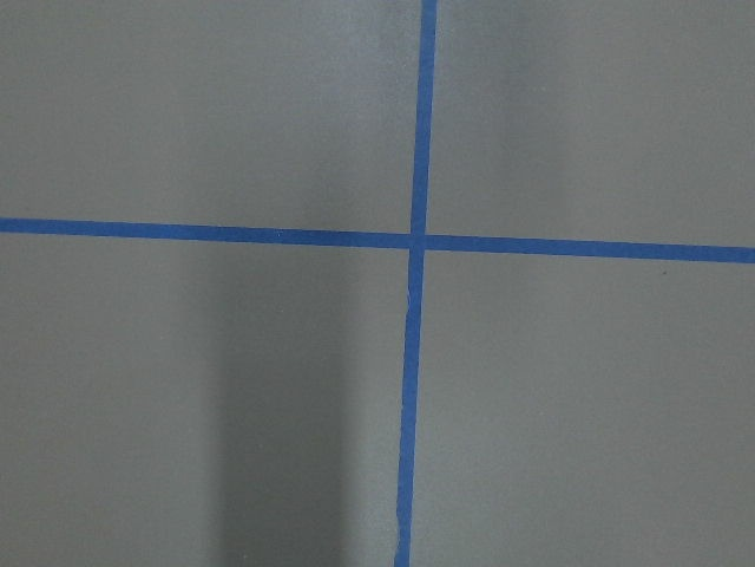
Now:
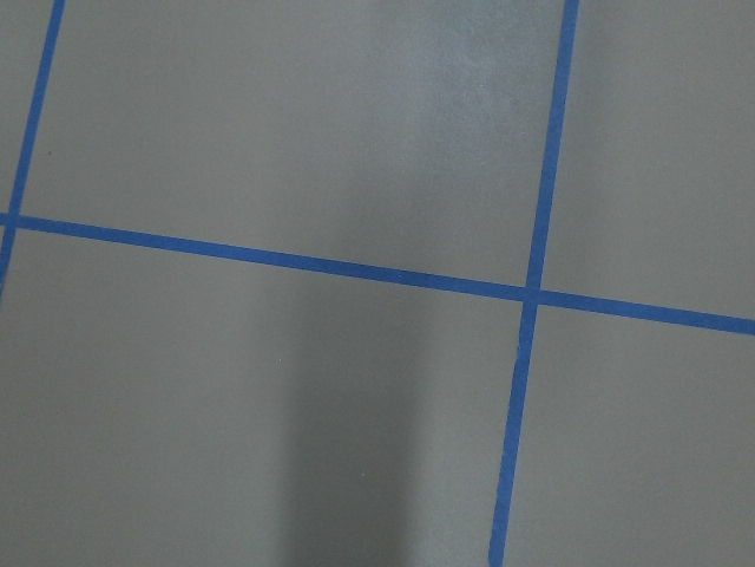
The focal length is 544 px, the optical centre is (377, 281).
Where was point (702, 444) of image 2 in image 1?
[600, 375]
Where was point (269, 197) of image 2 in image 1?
[131, 164]
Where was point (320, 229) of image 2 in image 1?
[189, 193]
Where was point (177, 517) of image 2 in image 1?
[71, 514]
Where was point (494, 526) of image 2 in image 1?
[400, 481]
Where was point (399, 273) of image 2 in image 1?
[278, 232]
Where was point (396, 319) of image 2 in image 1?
[280, 281]
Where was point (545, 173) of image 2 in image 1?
[420, 110]
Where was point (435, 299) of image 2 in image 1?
[319, 255]
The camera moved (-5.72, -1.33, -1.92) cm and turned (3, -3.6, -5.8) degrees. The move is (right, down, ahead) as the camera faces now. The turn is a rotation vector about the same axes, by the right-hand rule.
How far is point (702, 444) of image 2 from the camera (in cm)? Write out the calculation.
Match in image 1: (600, 375)
Lens distortion: small
Corrected for the turn = (600, 375) rotated by (-3, 3.6, 5.8) degrees = (631, 433)
Shift in x = 631 - 702 = -71 px
Pixels from centre = 631 - 377 = 254 px
Depth = (focal length * move right - pixels from centre * move ahead) / shift = (544 * (-5.72) - 254 * (-1.92)) / (-71) = (-3111.68 - (-487.68)) / (-71) = -2624 / (-71) = 37.0 cm
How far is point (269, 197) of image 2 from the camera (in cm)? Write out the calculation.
Match in image 1: (131, 164)
Lens distortion: small
Corrected for the turn = (131, 164) rotated by (-3, 3.6, 5.8) degrees = (184, 174)
Shift in x = 184 - 269 = -85 px
Pixels from centre = 184 - 377 = -193 px
Depth = (focal length * move right - pixels from centre * move ahead) / shift = (544 * (-5.72) - (-193) * (-1.92)) / (-85) = (-3111.68 - 370.56) / (-85) = -3482.24 / (-85) = 41.0 cm
